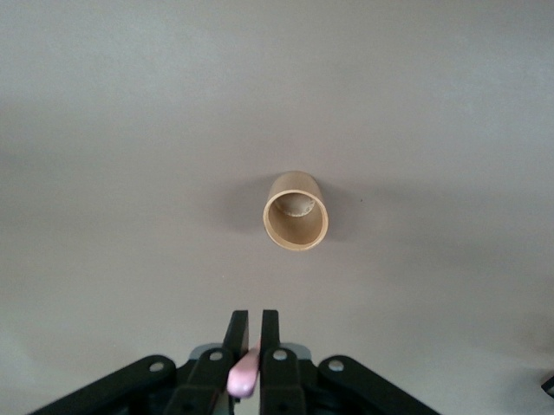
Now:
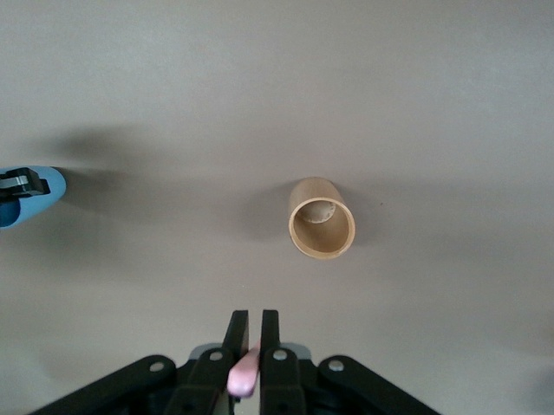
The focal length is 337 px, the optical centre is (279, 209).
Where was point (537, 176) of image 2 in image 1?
[516, 179]
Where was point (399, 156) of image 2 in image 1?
[380, 153]
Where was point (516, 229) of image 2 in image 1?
[493, 231]
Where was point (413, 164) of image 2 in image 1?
[393, 162]
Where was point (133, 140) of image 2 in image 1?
[119, 127]
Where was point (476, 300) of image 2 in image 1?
[452, 300]
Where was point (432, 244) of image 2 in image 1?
[410, 243]
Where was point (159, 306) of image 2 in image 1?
[139, 292]
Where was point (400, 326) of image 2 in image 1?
[376, 322]
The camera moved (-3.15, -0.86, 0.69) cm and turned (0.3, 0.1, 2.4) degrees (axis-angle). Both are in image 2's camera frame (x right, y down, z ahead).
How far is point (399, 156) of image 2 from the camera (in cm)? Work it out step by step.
Same point in image 1: (380, 153)
Lens distortion: small
With the camera's turn undone = (380, 153) rotated by (-0.3, -0.1, -2.4) degrees = (377, 151)
Disparity in x = 377 - 399 = -22 px
Pixels from centre = 377 - 279 = 98 px
Depth = (focal length * move right - pixels from centre * move ahead) / disparity = (337 * (-3.15) - 98 * 0.69) / (-22) = (-1061.55 - 67.62) / (-22) = -1129.17 / (-22) = 51.3 cm
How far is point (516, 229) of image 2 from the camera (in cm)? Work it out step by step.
Same point in image 1: (493, 231)
Lens distortion: small
With the camera's turn undone = (493, 231) rotated by (-0.3, -0.1, -2.4) degrees = (493, 224)
Disparity in x = 493 - 516 = -23 px
Pixels from centre = 493 - 279 = 214 px
Depth = (focal length * move right - pixels from centre * move ahead) / disparity = (337 * (-3.15) - 214 * 0.69) / (-23) = (-1061.55 - 147.66) / (-23) = -1209.21 / (-23) = 52.6 cm
